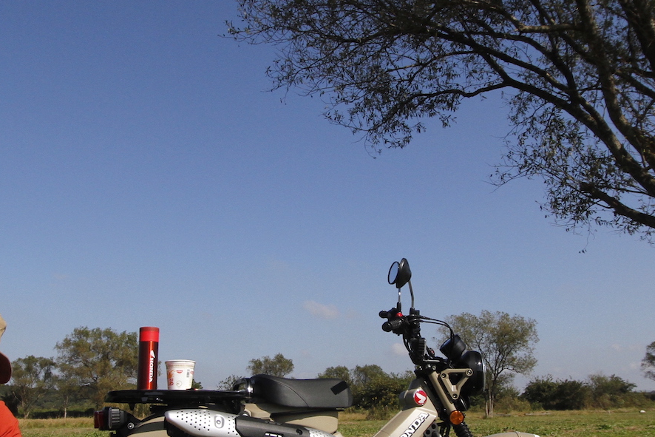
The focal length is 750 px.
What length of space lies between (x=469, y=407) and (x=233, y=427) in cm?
181

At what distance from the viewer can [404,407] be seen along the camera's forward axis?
4.42 metres

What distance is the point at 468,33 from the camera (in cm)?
1164

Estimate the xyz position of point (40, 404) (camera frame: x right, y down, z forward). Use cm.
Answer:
(-1883, 1223, 4883)

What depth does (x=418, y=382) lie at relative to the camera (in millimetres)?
4414

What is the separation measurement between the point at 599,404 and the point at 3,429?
1750 inches

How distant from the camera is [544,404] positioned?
44.1m

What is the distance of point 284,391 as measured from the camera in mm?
3970

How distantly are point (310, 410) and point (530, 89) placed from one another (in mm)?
8570

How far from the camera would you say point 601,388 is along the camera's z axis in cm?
4758

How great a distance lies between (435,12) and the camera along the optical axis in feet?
36.8

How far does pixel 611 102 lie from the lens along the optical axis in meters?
10.4

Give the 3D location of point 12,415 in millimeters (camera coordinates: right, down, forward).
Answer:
(-1472, 928, 3484)

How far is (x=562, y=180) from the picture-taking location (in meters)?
10.9

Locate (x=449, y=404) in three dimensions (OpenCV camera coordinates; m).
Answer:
(0.72, 1.10, 4.36)

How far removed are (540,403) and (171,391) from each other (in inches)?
1736

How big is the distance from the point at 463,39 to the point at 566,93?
1.75 meters

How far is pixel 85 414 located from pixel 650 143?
28368 mm
